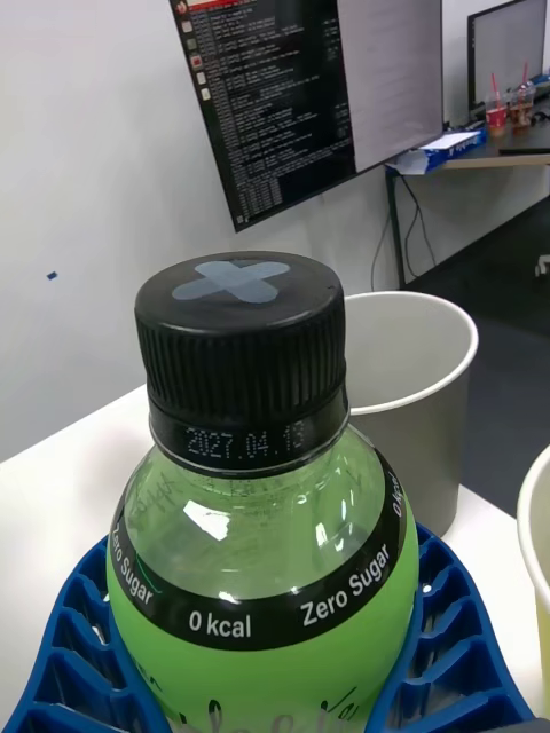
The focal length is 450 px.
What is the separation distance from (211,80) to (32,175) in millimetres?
617

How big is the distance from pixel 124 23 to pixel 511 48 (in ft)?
5.645

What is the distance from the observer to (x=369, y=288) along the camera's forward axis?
2.370 meters

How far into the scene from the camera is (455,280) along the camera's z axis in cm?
249.7

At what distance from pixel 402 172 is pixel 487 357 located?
86.5 centimetres

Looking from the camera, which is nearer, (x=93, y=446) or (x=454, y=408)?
(x=454, y=408)

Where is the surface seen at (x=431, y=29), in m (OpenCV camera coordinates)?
(0.610, -1.293, 1.686)

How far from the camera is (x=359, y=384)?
0.563 m

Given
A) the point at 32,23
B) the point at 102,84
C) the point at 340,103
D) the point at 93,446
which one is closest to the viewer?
the point at 93,446

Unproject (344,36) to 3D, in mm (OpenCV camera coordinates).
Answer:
(250, -1131, 1505)

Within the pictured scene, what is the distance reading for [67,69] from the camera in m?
1.321

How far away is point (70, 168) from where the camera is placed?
1.420 m

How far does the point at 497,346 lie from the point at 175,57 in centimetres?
165.4

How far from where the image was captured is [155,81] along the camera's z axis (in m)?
1.462

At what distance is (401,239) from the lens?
93.00 inches

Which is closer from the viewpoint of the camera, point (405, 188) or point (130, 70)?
point (130, 70)

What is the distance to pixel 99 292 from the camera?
63.52 inches

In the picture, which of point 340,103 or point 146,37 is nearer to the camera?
point 146,37

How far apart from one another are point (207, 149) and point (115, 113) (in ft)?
1.124

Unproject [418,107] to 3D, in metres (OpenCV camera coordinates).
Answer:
(0.596, -1.059, 1.791)

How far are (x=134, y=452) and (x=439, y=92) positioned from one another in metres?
1.894

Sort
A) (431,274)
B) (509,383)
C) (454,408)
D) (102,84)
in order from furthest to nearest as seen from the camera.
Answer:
(431,274)
(509,383)
(102,84)
(454,408)

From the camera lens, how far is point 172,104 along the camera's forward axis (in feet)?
4.986
